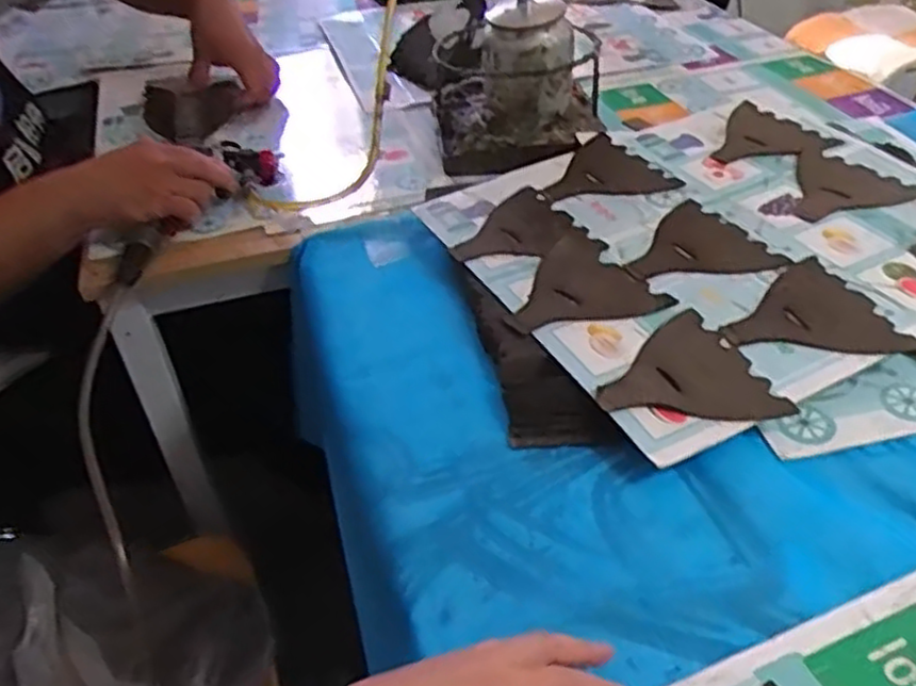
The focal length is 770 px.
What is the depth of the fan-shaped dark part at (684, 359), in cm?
56.9
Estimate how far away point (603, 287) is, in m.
0.65
